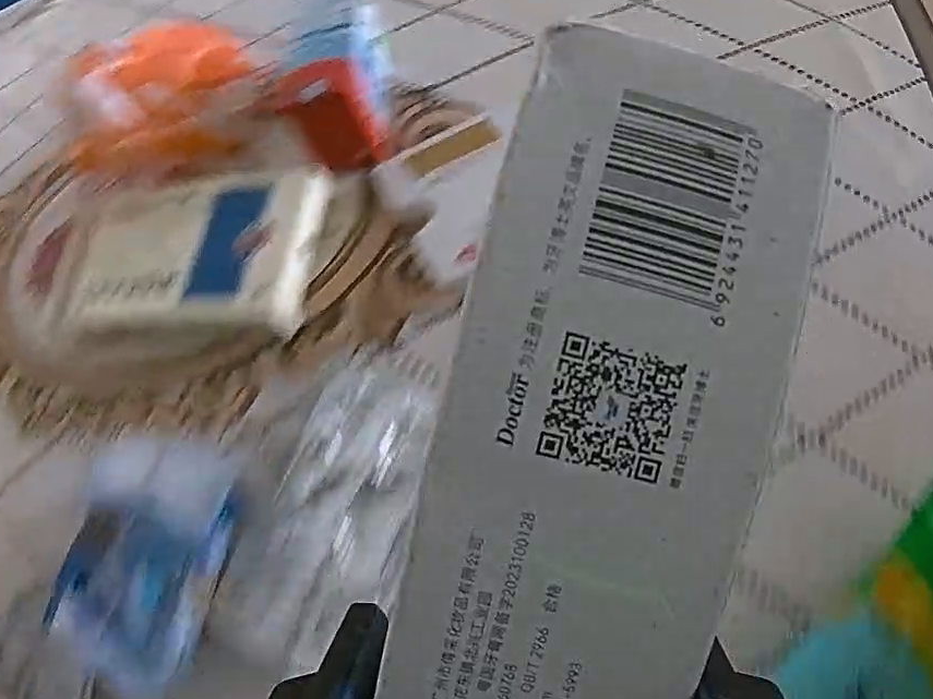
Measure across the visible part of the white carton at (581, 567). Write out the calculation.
Physical size ≈ 4.4 cm
Opposite edges: (415, 529), (723, 601)
Size in pixels = √((723 - 415)² + (601 - 529)²) = 316 px
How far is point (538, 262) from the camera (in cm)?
8.5
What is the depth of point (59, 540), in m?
0.246
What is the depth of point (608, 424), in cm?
8.6
